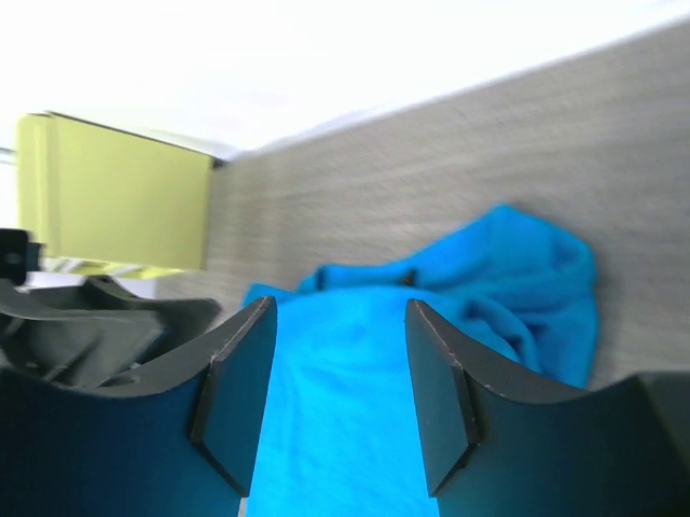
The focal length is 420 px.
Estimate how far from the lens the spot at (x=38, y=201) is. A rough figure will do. 43 cm
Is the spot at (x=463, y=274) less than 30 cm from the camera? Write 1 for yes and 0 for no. 1
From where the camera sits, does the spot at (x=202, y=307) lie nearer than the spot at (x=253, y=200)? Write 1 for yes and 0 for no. 1
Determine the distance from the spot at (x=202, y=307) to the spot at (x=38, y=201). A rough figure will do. 28 cm
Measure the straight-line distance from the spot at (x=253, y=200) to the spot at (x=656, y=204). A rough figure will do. 34 cm
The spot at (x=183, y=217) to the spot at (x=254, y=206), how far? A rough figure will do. 15 cm
